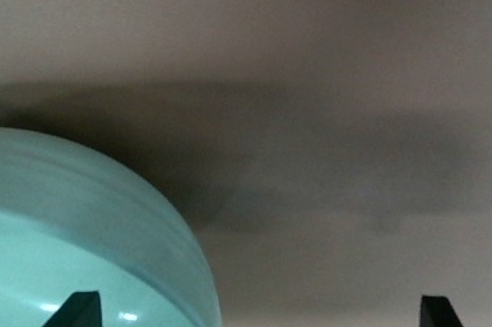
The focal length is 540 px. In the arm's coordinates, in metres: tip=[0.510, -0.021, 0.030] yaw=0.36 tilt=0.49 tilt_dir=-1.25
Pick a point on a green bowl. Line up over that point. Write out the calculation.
Green bowl: pixel (4, 288)
Spot straight below the gripper: (271, 217)
Gap right in the image ≈ -0.105 m
Gap up in the image ≈ -0.033 m
Image right, in the arm's axes = (cos(yaw), sin(yaw)) = (cos(0.36), sin(0.36)) = (0.936, 0.352)
Image up, in the arm's axes = (-sin(yaw), cos(yaw)) = (-0.352, 0.936)
Move = gap right * image right + gap up * image up = -0.105 * (0.936, 0.352) + (-0.033) * (-0.352, 0.936) = (-0.087, -0.068) m
Target = tip + move = (0.510, -0.021) + (-0.087, -0.068) = (0.423, -0.089) m
Distance to move = sqrt((-0.087)^2 + (-0.068)^2) = 0.110 m
Lined up to begin with (within 0.02 m)? 0.110 >= 0.02, so no
